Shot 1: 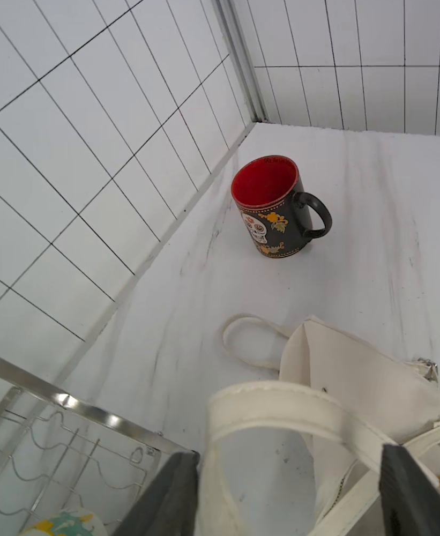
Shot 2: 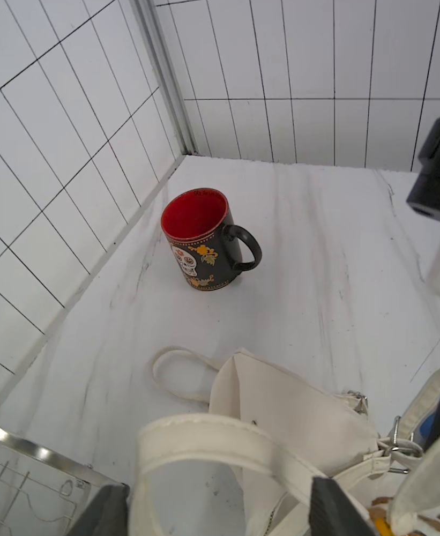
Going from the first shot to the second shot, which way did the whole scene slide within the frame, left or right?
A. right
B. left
B
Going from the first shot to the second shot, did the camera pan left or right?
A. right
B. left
A
